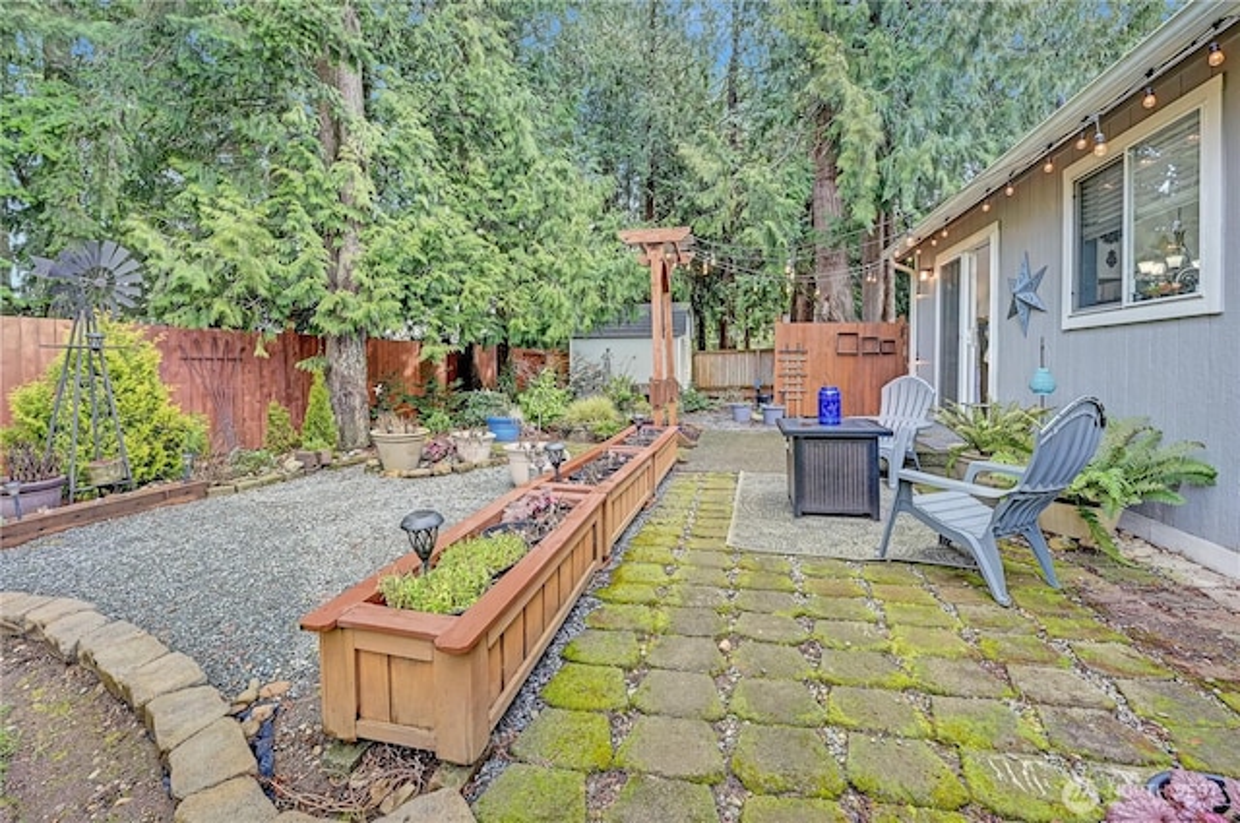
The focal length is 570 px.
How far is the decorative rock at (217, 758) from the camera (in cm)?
153.7
